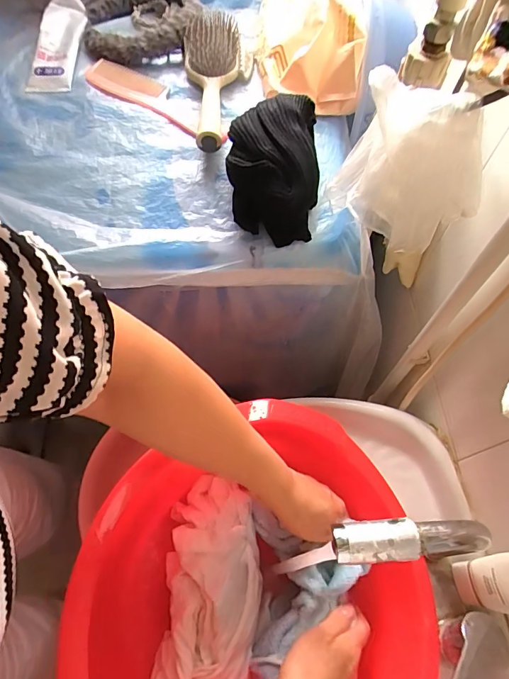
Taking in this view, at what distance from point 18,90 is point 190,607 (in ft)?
2.13

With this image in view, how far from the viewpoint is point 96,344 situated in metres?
0.23

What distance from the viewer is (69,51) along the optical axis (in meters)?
0.53

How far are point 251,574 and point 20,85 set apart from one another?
0.66 m

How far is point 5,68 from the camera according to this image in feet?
1.74

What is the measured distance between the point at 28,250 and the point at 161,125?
371mm

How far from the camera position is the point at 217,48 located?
1.612 ft

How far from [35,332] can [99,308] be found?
1.71 inches

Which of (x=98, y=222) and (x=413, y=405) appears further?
(x=413, y=405)

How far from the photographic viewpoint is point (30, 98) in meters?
0.52

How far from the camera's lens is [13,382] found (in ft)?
0.65

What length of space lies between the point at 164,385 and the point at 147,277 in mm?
226

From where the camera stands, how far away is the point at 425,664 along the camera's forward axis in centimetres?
39.7

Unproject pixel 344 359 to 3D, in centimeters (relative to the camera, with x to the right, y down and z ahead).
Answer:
(14.3, 3.2, 64.3)

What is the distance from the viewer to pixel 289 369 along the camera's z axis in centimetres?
67.4

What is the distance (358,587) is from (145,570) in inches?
9.68

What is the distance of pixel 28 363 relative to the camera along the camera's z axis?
195 millimetres

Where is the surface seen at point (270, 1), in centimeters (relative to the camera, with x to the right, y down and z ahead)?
(2.3, -48.3, 58.2)

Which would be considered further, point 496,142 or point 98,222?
point 98,222

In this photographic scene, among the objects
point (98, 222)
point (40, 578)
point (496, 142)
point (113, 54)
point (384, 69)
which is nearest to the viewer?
point (384, 69)

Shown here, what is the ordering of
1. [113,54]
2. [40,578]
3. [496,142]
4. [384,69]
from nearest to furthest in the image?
[384,69]
[496,142]
[113,54]
[40,578]

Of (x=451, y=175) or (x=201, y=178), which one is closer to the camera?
(x=451, y=175)

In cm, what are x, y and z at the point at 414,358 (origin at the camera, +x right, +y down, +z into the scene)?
(21.5, 2.5, 54.7)
